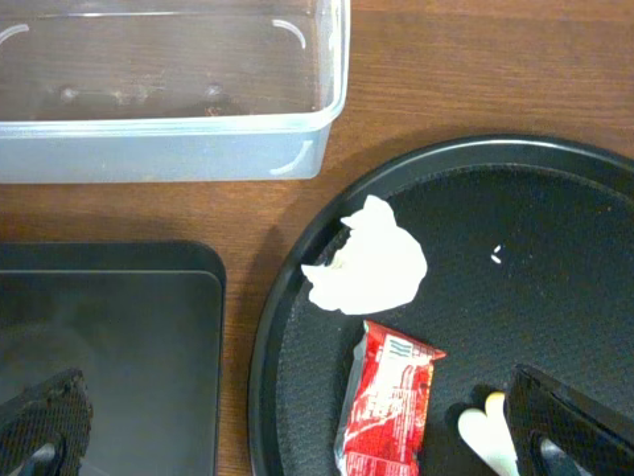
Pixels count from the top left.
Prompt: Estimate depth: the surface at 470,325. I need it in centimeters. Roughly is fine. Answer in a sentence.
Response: I'd say 29 cm.

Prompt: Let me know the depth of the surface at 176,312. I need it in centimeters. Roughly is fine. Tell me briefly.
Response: About 29 cm from the camera.

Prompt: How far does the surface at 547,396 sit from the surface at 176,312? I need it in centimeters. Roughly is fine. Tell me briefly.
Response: Approximately 25 cm.

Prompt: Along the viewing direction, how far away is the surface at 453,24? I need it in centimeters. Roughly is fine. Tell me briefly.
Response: Roughly 38 cm from the viewpoint.

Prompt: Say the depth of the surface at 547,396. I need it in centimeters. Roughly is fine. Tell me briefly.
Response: Looks like 8 cm.

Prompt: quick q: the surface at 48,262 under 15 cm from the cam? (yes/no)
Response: no

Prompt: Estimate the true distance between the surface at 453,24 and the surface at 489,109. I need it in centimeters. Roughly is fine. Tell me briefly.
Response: Straight line: 9 cm.

